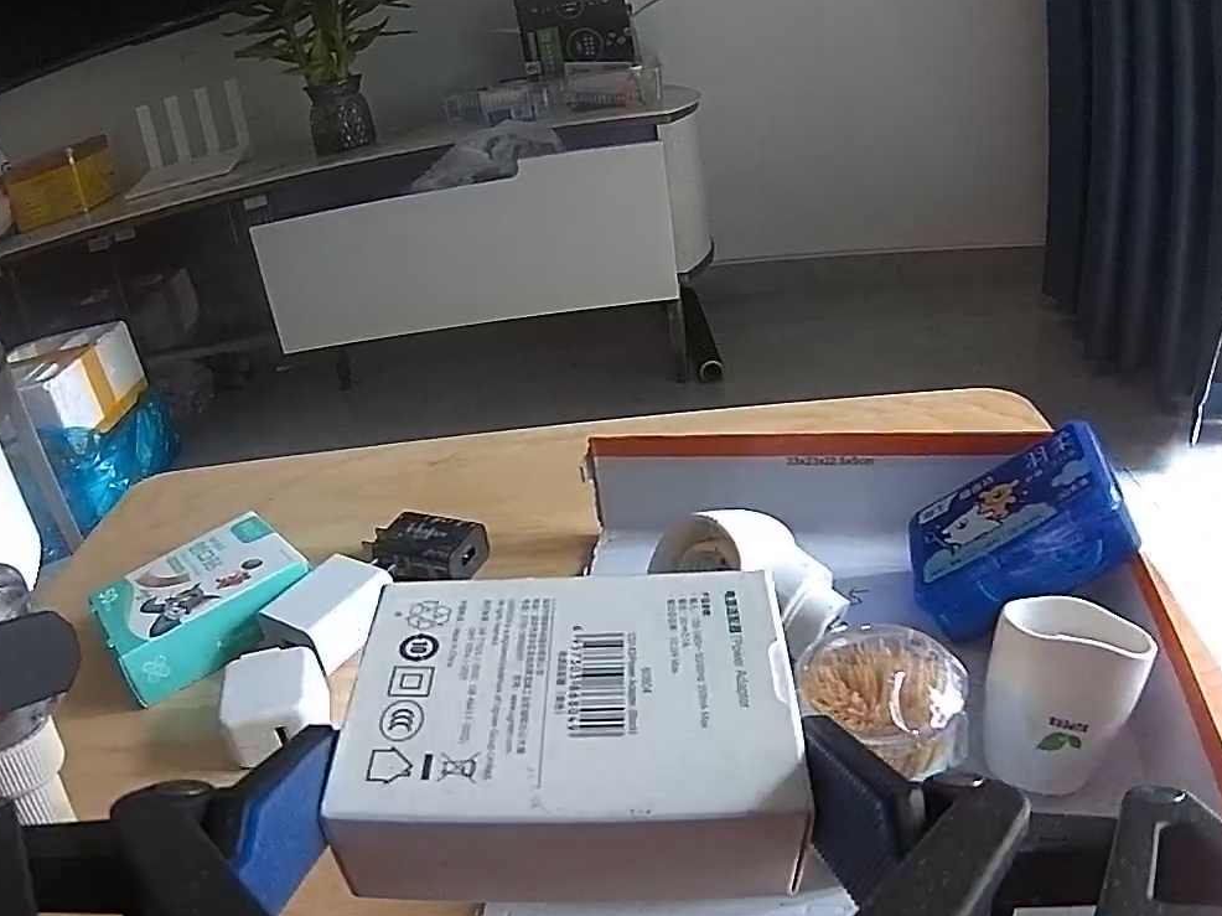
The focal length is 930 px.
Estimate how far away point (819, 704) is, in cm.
23.8
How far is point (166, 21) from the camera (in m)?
1.416
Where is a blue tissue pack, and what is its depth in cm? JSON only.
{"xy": [1041, 524], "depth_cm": 29.7}
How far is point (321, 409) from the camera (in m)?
1.591
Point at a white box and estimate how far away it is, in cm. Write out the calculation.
Location: (539, 736)
Edges: (336, 747), (801, 732)
Apparent size = √((801 - 336)² + (747 - 732)²) = 465 px
Physical size ≈ 6.1 cm
Distance from the camera = focal length × physical size / apparent size = 930 × 6.1 / 465 = 12.2 cm
